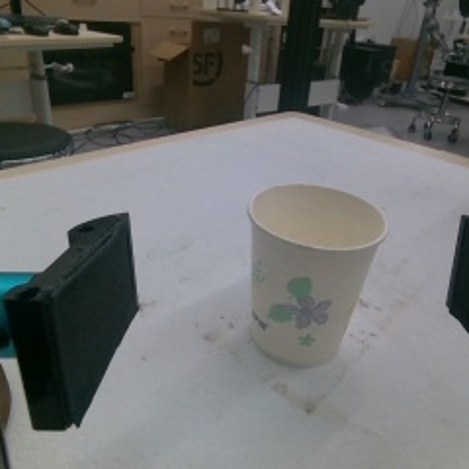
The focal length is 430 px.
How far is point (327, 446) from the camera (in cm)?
19.1
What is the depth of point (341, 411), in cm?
20.8
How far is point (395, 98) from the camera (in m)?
4.10
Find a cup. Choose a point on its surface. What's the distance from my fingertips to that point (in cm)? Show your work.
Where the fingertips would meet: at (290, 262), depth ~ 11.4 cm
Cup: at (319, 229), depth ~ 23.8 cm
Forward = object depth - fingertip depth = 23.8 - 11.4 = 12.4 cm
Right of the fingertips ~ 2.7 cm
Down from the fingertips ~ -1.0 cm
Distance = sqrt(forward**2 + right**2 + down**2) = sqrt(12.4**2 + 2.7**2 + (-1.0)**2) = 12.7 cm
